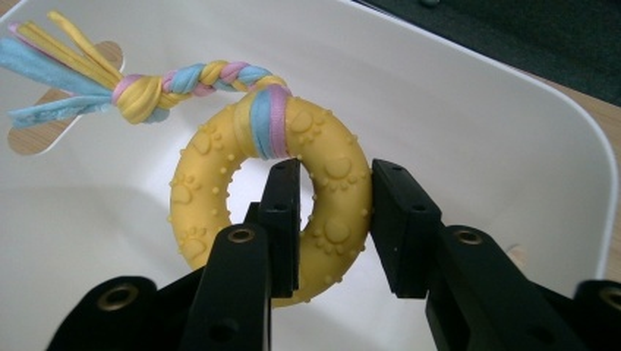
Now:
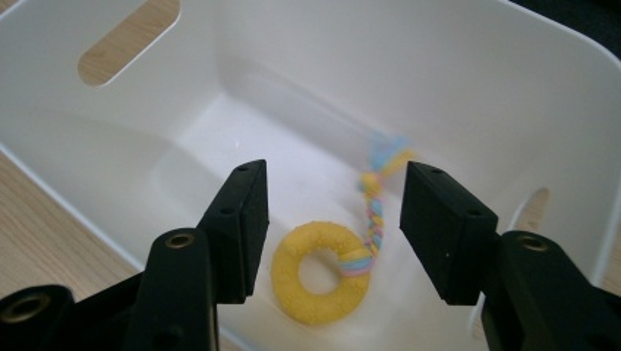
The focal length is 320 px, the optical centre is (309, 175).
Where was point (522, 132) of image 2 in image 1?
[498, 171]
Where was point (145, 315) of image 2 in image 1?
on the gripper
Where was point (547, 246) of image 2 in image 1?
on the gripper
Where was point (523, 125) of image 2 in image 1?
[499, 164]
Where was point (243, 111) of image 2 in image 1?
hidden
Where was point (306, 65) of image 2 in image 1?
hidden
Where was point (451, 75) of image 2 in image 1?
[420, 112]
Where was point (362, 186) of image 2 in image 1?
hidden
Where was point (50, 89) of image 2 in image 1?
out of view
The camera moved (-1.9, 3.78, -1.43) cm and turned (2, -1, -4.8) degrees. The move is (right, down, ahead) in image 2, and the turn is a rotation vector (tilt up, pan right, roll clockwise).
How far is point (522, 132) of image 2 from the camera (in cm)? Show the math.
Same point in image 1: (498, 171)
Lens distortion: small
Without the rotation = (498, 171) rotated by (-2, 1, 4.8) degrees = (505, 198)
Disparity in y = 198 - 132 = 66 px
Pixels from centre = 198 - 175 = 23 px
Depth = (focal length * move down - pixels from centre * move ahead) / disparity = (320 * 3.78 - 23 * (-1.43)) / 66 = (1209.6 - (-32.89)) / 66 = 1242.49 / 66 = 18.8 cm
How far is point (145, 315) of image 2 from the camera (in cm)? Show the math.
Same point in image 1: it moves with the camera, so can't triangulate
Depth ~ 5.1 cm
